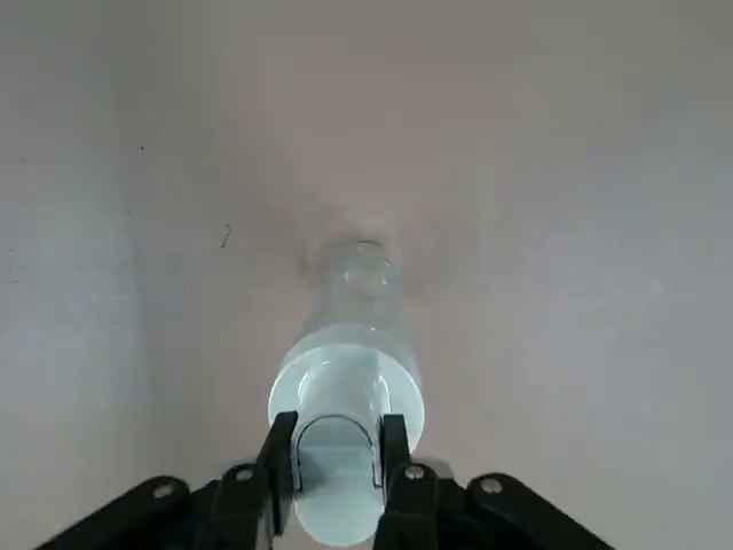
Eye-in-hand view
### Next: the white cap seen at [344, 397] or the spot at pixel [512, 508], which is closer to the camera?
the spot at pixel [512, 508]

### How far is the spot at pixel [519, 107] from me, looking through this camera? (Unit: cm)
approx. 35 cm

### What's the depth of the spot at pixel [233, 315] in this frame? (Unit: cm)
approx. 40 cm

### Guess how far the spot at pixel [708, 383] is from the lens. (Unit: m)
approx. 0.39 m

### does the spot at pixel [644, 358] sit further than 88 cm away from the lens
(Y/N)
N

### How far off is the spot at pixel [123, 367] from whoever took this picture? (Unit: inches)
approx. 16 in

